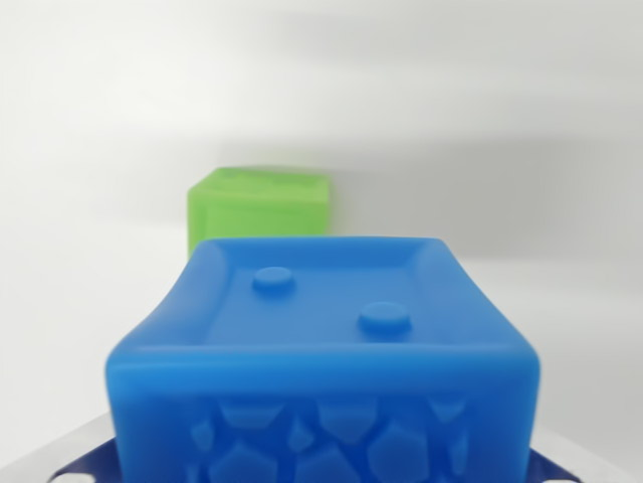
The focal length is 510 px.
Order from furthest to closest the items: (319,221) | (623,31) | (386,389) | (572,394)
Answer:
(572,394)
(623,31)
(319,221)
(386,389)

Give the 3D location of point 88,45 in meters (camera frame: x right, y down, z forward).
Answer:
(-0.107, -0.088, 0.228)

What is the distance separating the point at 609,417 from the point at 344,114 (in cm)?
21.4

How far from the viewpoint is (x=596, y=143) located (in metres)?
0.236

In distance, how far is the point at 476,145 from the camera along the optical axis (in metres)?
0.237

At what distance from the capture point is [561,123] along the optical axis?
9.20 inches

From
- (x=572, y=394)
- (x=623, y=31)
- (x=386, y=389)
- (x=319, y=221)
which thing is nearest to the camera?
(x=386, y=389)

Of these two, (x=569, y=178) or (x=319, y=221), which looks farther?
(x=569, y=178)

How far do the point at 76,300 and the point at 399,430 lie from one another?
0.237 m

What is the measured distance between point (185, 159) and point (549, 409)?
0.229 m

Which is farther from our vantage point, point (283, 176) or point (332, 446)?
point (283, 176)

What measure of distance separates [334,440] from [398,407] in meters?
0.010

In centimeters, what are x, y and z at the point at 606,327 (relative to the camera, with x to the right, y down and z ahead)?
(14.1, 4.3, 26.1)

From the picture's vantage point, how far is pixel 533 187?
242 millimetres

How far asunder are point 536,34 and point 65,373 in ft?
0.940

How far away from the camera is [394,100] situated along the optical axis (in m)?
0.232

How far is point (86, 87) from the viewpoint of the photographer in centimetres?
23.3

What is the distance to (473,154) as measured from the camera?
23.8 centimetres

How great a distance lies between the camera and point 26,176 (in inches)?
9.65

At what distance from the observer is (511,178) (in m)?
0.241

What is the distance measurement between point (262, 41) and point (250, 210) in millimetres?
83

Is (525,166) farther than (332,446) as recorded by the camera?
Yes

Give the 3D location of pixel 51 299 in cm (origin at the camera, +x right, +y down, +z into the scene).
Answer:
(-14.2, 2.9, 26.3)
